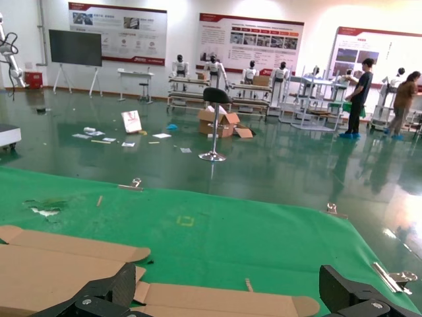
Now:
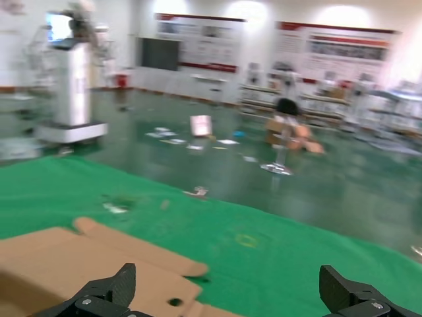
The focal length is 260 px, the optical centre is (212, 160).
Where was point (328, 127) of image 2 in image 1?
[255, 113]
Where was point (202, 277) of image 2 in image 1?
[146, 259]
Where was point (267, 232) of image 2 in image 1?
[205, 211]
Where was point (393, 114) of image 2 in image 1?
[310, 97]
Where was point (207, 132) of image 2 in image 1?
[139, 128]
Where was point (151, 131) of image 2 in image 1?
[78, 132]
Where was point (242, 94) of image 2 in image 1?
[172, 86]
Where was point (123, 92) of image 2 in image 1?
[38, 92]
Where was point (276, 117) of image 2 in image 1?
[208, 108]
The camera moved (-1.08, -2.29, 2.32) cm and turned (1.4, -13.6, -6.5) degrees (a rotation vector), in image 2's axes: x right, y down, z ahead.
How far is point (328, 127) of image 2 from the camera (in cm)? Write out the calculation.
In image 1: (255, 113)
Lens distortion: small
Without the rotation = (255, 113) rotated by (-1.4, 13.6, 6.5) degrees = (327, 126)
Parallax in x = 327 - 328 = -1 px, too small to triangulate
Depth: about 496.5 cm
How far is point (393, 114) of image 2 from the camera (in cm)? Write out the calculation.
In image 1: (310, 97)
Lens distortion: small
Without the rotation = (310, 97) rotated by (-1.4, 13.6, 6.5) degrees = (396, 112)
Parallax in x = 396 - 393 = 3 px, too small to triangulate
Depth: about 456.7 cm
